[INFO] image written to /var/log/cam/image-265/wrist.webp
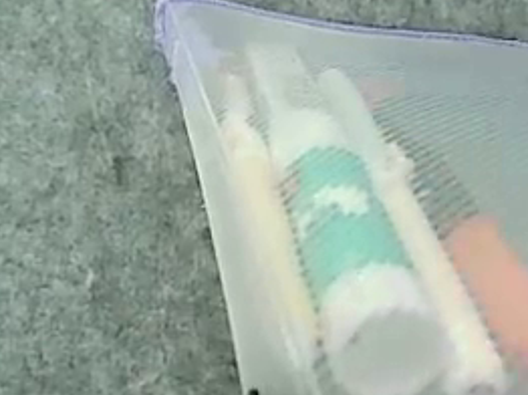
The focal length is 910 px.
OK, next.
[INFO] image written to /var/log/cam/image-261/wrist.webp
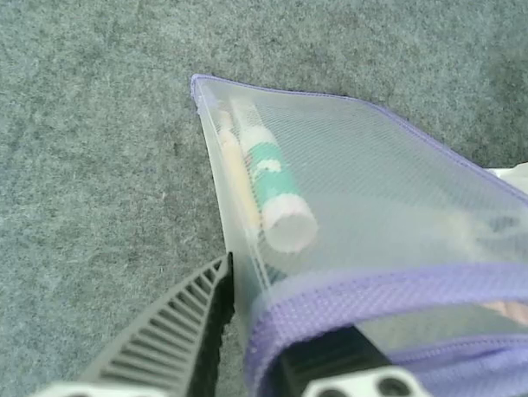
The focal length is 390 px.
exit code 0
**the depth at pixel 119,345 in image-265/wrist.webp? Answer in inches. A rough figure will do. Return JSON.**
{"answer_in": 10}

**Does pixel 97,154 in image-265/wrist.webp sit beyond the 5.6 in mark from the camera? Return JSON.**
{"answer": true}

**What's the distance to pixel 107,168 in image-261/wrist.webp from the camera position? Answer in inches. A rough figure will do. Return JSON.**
{"answer_in": 10}

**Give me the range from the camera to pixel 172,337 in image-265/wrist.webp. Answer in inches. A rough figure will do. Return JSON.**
{"answer_in": 10}

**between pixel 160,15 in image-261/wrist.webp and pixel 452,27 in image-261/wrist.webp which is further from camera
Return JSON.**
{"answer": "pixel 452,27 in image-261/wrist.webp"}

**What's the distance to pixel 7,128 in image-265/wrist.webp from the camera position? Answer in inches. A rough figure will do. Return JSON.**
{"answer_in": 10}

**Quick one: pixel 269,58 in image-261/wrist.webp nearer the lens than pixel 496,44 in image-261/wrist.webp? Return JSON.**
{"answer": true}

